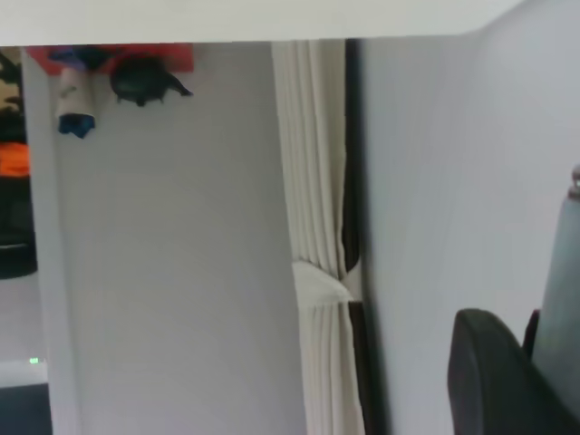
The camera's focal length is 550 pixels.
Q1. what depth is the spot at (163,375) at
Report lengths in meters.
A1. 1.4

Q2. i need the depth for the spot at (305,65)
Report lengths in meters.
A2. 1.2

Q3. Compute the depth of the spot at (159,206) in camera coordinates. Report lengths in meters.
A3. 1.5

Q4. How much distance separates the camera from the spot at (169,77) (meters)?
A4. 1.5

